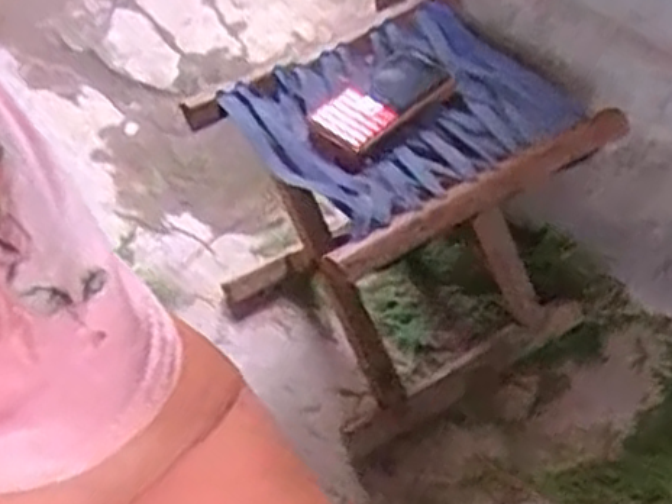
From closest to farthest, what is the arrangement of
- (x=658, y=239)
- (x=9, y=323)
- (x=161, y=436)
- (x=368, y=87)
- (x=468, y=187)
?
(x=9, y=323) < (x=161, y=436) < (x=468, y=187) < (x=368, y=87) < (x=658, y=239)

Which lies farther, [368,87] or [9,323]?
[368,87]

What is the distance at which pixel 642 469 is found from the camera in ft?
2.654

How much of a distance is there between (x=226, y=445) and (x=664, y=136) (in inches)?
25.15

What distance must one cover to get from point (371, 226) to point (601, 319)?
35.3 cm

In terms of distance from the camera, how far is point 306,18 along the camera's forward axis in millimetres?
1179

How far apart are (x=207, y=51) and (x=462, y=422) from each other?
0.542m

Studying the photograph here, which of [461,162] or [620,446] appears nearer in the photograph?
[461,162]

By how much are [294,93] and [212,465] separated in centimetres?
52.3

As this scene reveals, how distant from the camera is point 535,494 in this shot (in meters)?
0.804

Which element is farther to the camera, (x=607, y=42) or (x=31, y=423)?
(x=607, y=42)

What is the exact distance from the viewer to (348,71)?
2.568ft

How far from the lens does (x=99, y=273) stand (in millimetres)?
261

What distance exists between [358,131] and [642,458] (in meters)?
0.367

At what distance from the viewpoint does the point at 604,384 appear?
89.1 cm

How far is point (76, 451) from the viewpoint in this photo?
257mm

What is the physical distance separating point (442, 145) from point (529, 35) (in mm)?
200

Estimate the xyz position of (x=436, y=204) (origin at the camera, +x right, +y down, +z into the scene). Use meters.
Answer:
(0.070, -0.032, 0.687)

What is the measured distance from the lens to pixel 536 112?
0.740m

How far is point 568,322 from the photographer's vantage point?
2.848 ft

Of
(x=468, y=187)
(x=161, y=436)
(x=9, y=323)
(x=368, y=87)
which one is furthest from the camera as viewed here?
(x=368, y=87)

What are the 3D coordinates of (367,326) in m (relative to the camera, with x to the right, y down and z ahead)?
(0.026, 0.062, 0.810)

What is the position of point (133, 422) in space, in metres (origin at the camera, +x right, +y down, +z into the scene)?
(-0.055, 0.046, 0.267)
